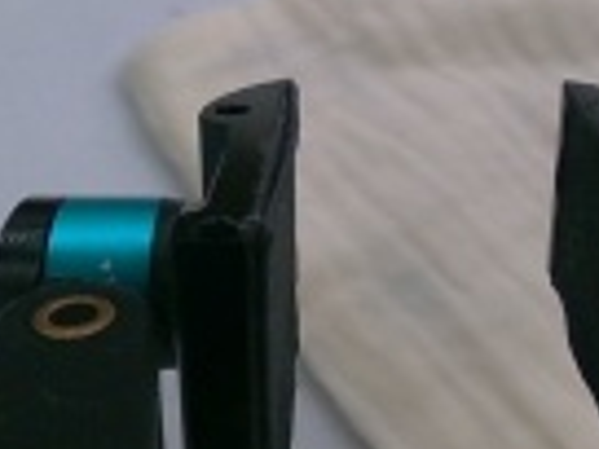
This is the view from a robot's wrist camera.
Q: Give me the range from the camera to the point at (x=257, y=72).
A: 20.2 cm
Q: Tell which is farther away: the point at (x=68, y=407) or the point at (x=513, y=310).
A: the point at (x=513, y=310)
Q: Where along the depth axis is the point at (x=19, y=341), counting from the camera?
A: 7.0 cm
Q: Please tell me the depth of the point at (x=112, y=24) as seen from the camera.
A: 20.7 cm
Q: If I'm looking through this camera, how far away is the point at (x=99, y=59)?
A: 20.1 cm
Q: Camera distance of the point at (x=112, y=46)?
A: 20.3 cm
